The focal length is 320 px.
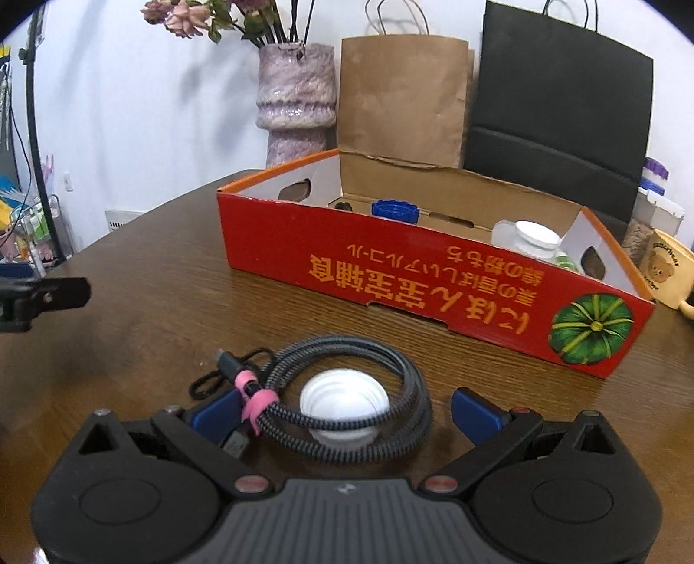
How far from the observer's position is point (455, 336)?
8.39 inches

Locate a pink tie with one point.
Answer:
(256,397)

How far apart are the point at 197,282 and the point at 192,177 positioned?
0.62m

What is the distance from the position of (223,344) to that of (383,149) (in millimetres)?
398

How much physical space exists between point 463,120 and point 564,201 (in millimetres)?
191

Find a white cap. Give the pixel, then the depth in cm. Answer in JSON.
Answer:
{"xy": [343, 401], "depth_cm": 14.6}

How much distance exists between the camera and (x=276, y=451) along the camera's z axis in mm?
141

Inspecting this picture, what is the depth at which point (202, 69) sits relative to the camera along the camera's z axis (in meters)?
0.52

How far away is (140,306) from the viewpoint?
0.23 meters

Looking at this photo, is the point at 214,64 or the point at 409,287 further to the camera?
the point at 214,64

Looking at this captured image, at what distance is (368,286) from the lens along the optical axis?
22.1 centimetres

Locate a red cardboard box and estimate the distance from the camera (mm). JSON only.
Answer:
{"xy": [434, 278], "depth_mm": 195}

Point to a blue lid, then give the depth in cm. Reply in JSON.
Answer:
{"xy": [395, 211], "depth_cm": 36.2}

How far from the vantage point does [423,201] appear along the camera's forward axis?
39.2 centimetres

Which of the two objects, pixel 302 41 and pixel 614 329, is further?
pixel 302 41

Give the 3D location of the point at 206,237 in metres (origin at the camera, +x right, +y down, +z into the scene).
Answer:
(-0.160, -0.084, 0.329)

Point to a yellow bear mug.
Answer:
(666, 271)

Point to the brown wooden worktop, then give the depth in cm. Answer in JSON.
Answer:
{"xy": [143, 304], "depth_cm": 22.9}

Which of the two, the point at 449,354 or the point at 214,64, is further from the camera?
the point at 214,64

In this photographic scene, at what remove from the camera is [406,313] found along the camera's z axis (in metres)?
0.23

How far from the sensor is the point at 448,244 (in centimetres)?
17.7

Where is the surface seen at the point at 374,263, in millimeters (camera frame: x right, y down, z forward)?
(16, -32, 208)

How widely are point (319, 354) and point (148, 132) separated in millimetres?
901
